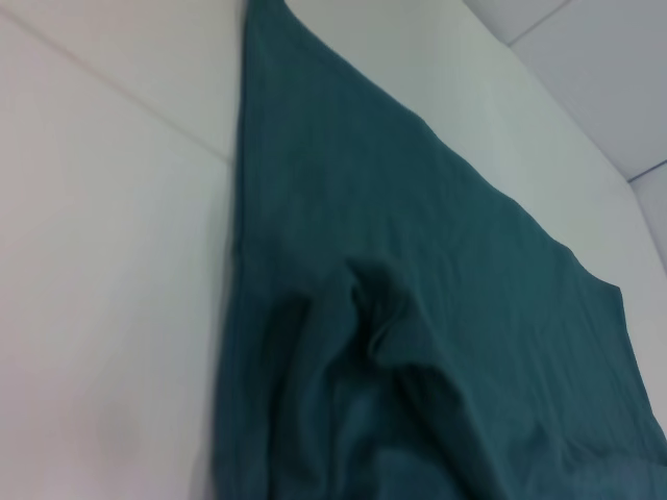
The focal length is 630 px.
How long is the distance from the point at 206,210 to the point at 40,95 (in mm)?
83

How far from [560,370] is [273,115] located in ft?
1.018

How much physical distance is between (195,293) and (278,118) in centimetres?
15.0

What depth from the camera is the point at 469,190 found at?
54.4cm

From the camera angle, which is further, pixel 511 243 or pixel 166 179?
pixel 511 243

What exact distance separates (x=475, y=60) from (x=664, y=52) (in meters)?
0.347

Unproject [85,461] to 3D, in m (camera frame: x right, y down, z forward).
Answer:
(-0.075, 0.065, 0.200)

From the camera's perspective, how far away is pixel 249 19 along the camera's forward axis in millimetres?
407

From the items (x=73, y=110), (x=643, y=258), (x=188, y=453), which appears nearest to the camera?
(x=188, y=453)

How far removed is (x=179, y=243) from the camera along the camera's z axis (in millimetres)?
274

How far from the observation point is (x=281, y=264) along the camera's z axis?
1.018ft

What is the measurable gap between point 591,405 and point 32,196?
0.459 metres

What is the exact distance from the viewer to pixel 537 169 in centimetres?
73.7

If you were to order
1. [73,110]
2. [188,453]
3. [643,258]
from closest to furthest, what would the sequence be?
[188,453] < [73,110] < [643,258]

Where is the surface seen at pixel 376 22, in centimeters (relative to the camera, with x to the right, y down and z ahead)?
(4.6, -21.0, 57.9)

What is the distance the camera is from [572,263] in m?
0.659

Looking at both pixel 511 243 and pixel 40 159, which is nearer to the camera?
pixel 40 159

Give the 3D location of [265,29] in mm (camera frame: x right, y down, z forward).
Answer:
(-40, -146, 415)

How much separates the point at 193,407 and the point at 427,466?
134 millimetres

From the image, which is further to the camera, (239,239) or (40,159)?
(239,239)

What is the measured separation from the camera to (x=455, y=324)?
419 millimetres

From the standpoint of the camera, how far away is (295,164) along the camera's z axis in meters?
0.368

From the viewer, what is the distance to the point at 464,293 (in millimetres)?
450
